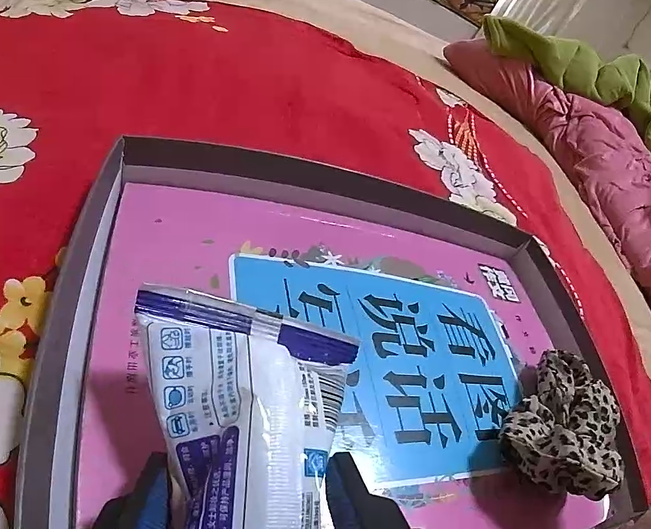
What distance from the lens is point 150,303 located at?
10.7 centimetres

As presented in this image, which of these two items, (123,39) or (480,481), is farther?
(123,39)

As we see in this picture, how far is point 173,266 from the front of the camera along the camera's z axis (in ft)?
0.559

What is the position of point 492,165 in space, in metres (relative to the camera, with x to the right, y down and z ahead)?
(0.203, -0.127, 0.454)

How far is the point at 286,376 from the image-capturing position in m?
0.103

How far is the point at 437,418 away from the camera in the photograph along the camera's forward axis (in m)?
0.170

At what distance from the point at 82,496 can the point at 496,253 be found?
30.6 centimetres

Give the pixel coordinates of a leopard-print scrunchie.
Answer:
(566, 425)

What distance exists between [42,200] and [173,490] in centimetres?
15.1

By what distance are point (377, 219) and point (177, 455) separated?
197 mm

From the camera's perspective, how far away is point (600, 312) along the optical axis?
14.03 inches

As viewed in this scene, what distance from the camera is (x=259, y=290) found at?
18.1cm

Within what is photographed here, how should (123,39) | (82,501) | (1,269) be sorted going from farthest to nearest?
(123,39)
(1,269)
(82,501)

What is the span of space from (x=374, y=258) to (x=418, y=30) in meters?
1.471

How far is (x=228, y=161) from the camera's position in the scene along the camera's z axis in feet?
0.694

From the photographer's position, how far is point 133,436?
0.368 ft

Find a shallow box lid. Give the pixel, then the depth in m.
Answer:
(74, 267), 0.123 m

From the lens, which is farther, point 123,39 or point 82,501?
point 123,39

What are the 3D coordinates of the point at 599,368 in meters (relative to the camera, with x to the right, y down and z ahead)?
(0.190, 0.055, 0.225)
